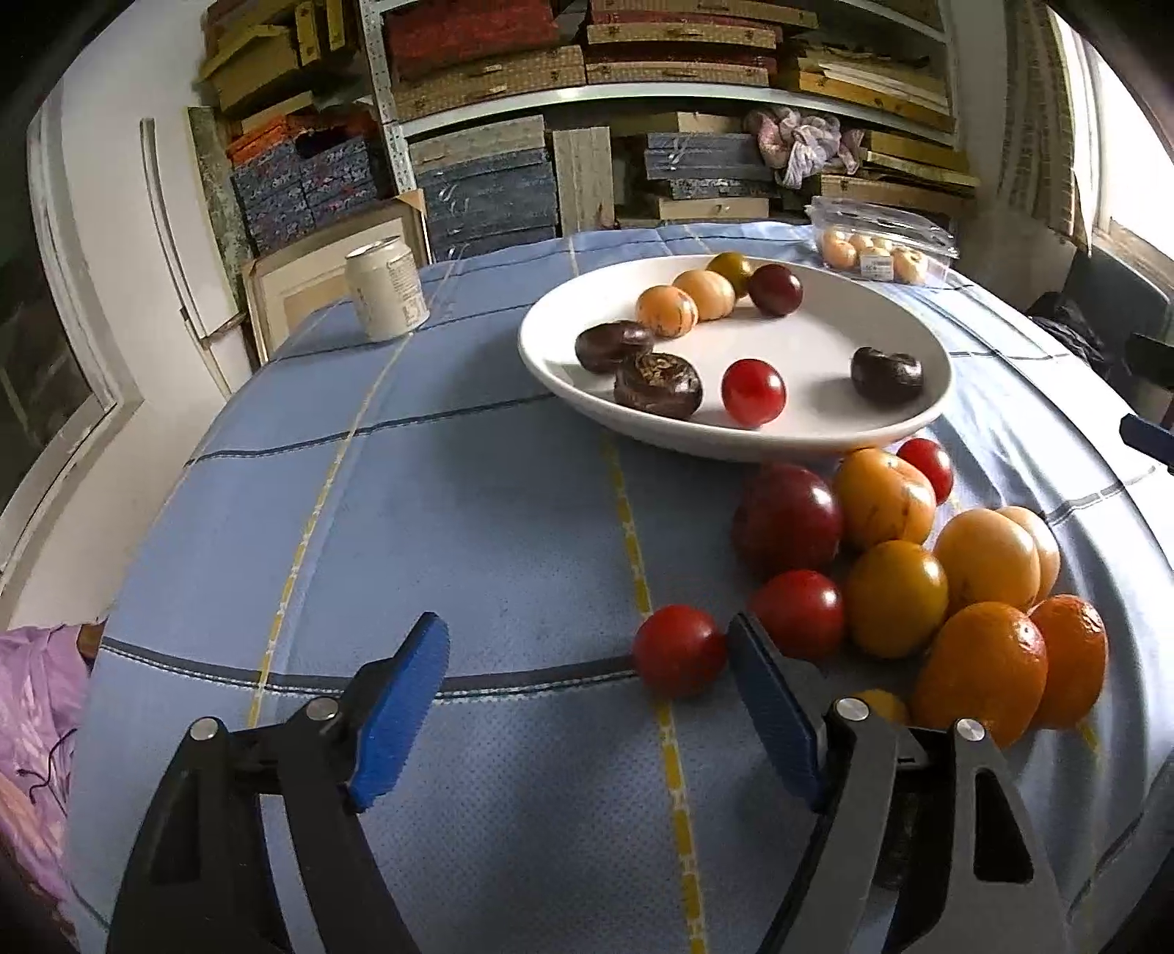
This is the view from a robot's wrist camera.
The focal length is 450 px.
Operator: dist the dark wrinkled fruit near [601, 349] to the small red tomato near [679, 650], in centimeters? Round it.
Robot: Just about 16 cm.
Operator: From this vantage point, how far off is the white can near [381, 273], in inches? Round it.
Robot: Close to 12 in.
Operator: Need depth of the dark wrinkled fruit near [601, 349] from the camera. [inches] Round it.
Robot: About 9 in from the camera.
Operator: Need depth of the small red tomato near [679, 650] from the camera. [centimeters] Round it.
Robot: The depth is 11 cm.
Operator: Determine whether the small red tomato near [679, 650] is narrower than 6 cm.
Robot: yes
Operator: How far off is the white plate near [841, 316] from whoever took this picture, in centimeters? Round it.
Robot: The camera is 27 cm from the white plate near [841, 316].
